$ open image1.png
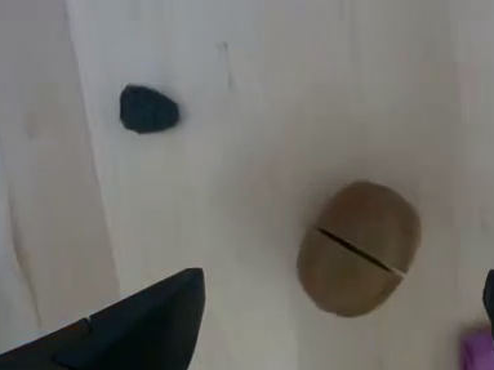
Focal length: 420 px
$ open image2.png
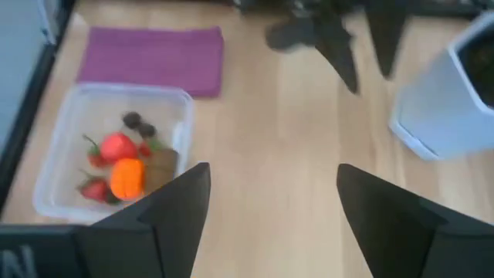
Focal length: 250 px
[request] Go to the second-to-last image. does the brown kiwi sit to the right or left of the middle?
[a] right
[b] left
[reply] [a]
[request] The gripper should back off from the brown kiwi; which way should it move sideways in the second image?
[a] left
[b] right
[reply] [b]
